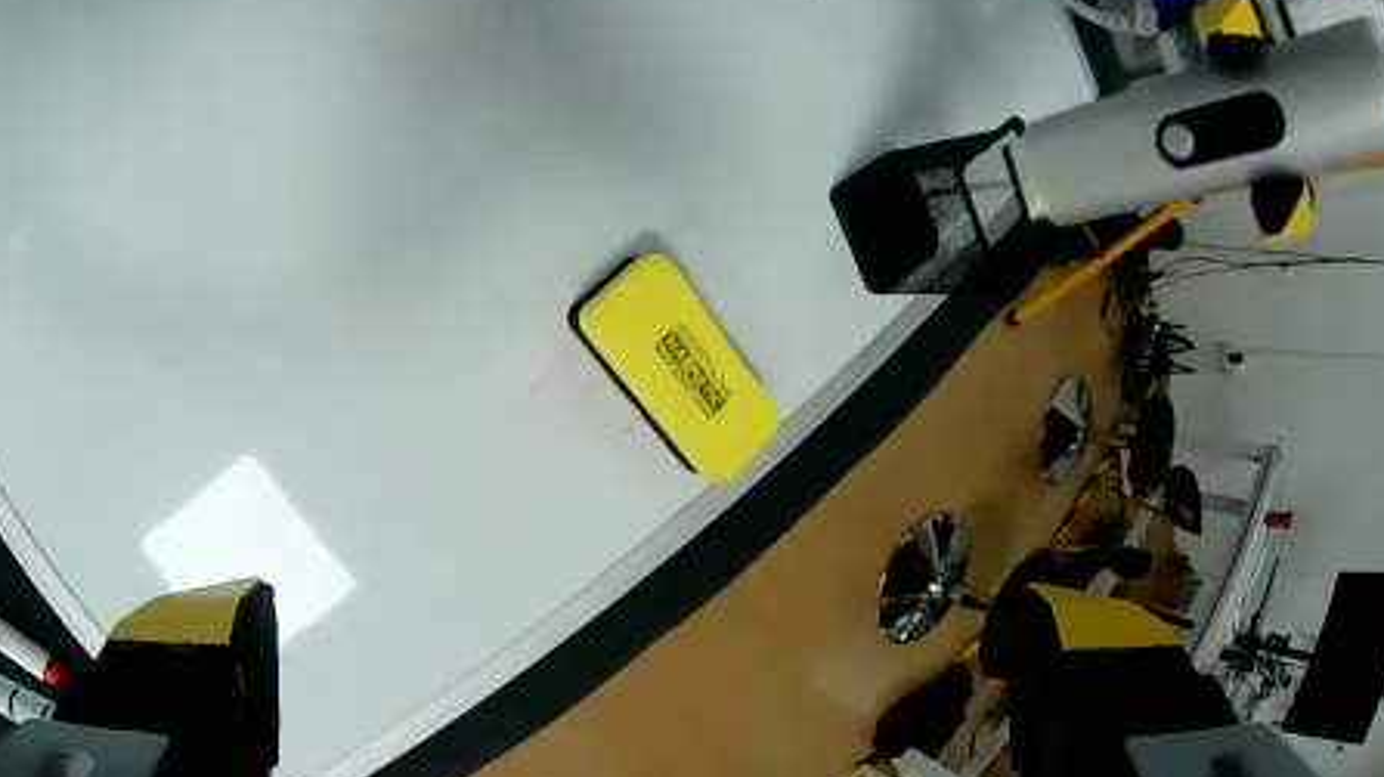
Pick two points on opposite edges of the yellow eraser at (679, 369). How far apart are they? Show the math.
Real span: about 5.2 cm
Endpoints: (638, 403), (725, 334)
Span in the image = sqrt((725 - 638)^2 + (403 - 334)^2) = 111 px
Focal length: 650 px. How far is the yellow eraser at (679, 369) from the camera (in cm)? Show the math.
Depth = focal length * real span / span in the image = 650 * 5.2 / 111 = 30.5 cm
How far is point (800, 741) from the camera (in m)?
1.388
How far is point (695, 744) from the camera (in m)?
1.251
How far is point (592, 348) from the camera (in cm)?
28.0
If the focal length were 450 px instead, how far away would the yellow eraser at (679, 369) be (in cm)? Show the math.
Depth = focal length * real span / span in the image = 450 * 5.2 / 111 = 21.1 cm
